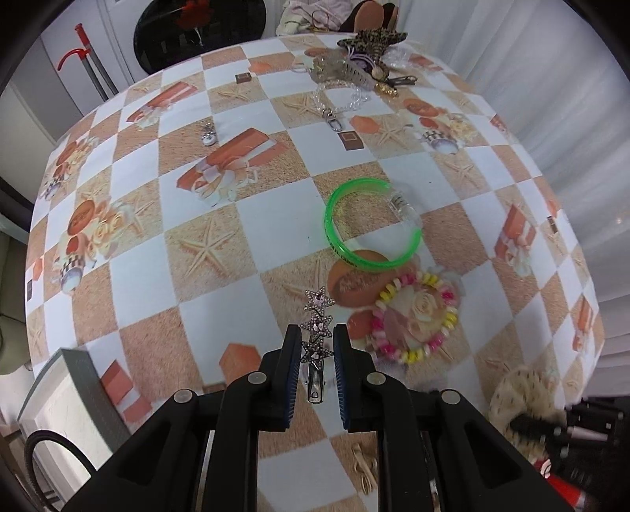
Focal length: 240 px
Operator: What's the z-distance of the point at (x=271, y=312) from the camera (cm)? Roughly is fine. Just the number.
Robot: 16
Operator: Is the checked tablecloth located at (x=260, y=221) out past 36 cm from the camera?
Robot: no
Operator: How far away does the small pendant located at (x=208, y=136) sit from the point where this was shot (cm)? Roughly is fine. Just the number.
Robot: 20
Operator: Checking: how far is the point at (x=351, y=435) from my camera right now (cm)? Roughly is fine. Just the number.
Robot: 14
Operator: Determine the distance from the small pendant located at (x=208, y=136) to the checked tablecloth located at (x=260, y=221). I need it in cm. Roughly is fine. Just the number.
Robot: 12
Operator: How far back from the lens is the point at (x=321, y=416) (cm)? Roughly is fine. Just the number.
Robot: 15
